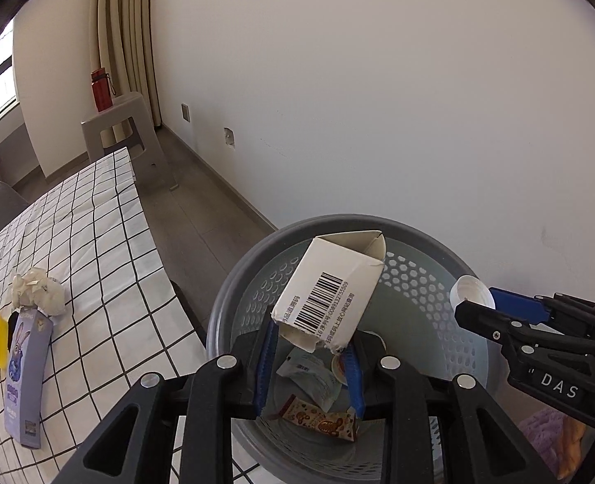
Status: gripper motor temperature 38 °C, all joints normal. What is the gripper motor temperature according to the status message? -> The gripper motor temperature is 38 °C.
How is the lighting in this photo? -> Soft indoor light, slightly dim
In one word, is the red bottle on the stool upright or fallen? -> Upright
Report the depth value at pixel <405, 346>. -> 31.4 centimeters
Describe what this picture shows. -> Black robot grippers hold a small white box with a barcode over a round grey basket, beside a table with a white and black checked cloth.
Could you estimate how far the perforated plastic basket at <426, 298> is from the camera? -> 27.3 centimeters
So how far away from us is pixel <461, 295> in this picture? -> 15.0 centimeters
